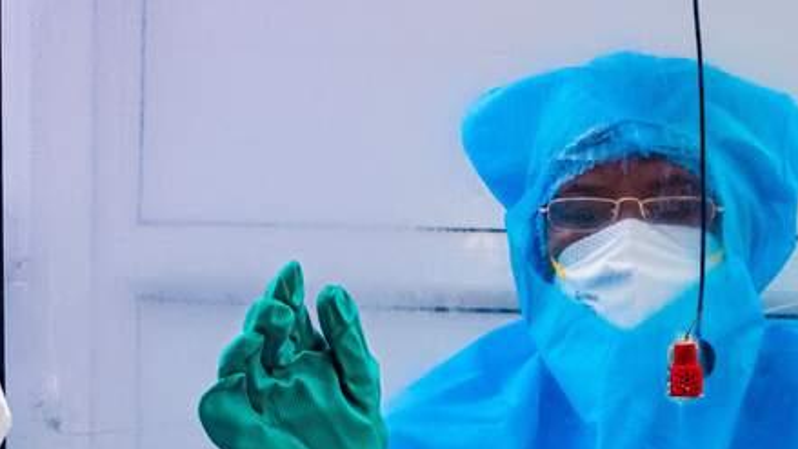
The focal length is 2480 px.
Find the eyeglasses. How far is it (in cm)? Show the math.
Pixel: (611, 211)
Endpoints: (538, 211), (720, 209)
Size in pixels = sqrt((720 - 538)^2 + (211 - 209)^2) = 182 px
Real size ≈ 13.8 cm
Depth = focal length * real size / size in pixels = 2480 * 13.8 / 182 = 188.0 cm
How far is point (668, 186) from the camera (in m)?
1.894
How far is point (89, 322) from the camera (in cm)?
196.0
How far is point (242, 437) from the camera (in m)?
1.721
